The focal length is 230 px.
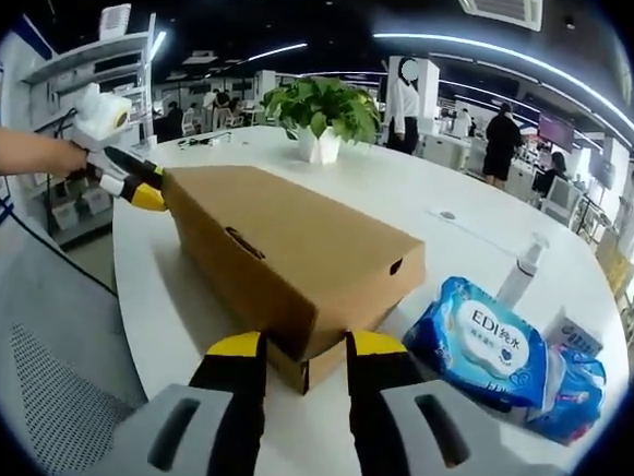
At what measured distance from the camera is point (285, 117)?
0.640 meters

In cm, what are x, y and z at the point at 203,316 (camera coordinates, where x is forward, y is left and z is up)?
(21.7, 12.2, -8.6)

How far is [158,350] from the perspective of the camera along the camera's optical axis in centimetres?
16.9

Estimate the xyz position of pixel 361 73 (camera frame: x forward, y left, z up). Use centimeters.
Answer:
(485.1, -124.0, 430.7)

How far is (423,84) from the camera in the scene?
398.7cm

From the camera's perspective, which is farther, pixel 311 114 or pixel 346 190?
pixel 311 114

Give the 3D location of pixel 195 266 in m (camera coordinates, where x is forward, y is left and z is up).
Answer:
(0.281, 0.164, -0.040)

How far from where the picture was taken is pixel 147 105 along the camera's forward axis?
131.3 cm

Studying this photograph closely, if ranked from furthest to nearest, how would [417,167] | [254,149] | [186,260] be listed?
[254,149]
[417,167]
[186,260]

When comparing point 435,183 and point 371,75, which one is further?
point 371,75

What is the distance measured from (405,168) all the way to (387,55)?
532.1 cm

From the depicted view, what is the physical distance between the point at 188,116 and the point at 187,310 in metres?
5.965

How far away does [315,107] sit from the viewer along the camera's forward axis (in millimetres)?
590

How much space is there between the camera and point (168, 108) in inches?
172.12

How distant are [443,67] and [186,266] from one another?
6.343 meters

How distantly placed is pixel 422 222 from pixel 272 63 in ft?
22.139

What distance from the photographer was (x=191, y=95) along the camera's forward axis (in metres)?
4.655

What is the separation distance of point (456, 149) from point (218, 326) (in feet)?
10.827

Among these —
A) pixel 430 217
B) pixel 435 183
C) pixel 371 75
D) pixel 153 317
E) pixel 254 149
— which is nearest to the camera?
pixel 153 317

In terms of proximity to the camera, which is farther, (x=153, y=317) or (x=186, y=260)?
(x=186, y=260)

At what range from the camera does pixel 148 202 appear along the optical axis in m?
0.224

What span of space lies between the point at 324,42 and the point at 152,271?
5598 millimetres

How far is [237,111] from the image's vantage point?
15.873ft
